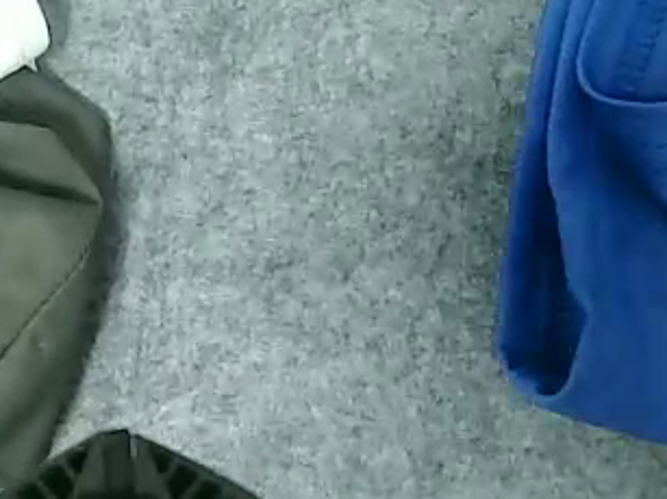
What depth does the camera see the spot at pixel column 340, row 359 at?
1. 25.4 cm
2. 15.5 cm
1. 25.4 cm
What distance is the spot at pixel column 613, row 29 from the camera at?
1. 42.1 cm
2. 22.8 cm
2. 22.8 cm
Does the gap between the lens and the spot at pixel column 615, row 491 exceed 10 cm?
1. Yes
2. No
1. Yes
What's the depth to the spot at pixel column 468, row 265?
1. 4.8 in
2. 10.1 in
2. 10.1 in
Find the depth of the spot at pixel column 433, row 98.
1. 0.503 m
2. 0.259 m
2. 0.259 m
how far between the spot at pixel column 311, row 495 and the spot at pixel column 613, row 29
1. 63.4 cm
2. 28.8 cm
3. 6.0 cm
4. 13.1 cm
4. 13.1 cm
